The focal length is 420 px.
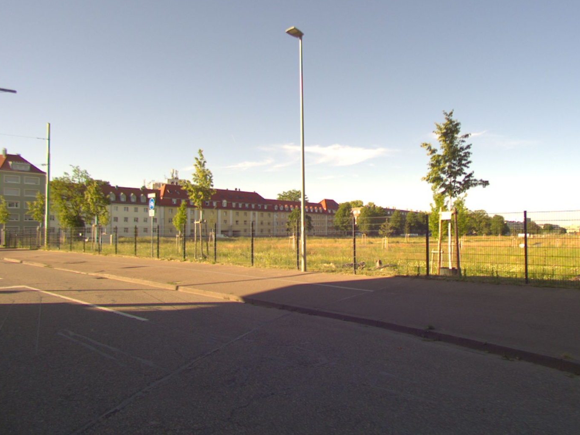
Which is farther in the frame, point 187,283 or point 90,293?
point 187,283

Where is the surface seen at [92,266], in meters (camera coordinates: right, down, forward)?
(-9.56, 2.31, 20.92)

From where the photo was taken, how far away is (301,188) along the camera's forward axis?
572 inches

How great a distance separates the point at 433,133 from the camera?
1329 cm

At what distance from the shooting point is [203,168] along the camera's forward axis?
22.8 meters

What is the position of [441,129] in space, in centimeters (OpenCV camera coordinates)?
(477, -268, 1310)

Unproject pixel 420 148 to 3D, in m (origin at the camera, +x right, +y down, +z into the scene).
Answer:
(4.05, -2.08, 12.93)

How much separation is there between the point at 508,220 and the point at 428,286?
2488 millimetres

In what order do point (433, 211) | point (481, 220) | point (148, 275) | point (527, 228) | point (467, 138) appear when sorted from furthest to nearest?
1. point (433, 211)
2. point (148, 275)
3. point (467, 138)
4. point (481, 220)
5. point (527, 228)

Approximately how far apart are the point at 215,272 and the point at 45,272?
27.1 ft

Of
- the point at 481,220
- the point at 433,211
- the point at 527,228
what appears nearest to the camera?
the point at 527,228

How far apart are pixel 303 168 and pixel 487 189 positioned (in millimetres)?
5918

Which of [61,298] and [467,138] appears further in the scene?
[467,138]

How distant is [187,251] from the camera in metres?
47.2

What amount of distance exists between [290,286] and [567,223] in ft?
22.7

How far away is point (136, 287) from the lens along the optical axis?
13381 mm

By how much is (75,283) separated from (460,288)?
11.9 meters

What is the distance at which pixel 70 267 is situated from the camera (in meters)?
20.7

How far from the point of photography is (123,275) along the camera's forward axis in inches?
611

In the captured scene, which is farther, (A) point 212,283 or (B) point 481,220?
(A) point 212,283

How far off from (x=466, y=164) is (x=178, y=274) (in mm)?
10531

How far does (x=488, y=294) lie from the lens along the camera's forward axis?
30.3 ft

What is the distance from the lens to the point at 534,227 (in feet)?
31.2
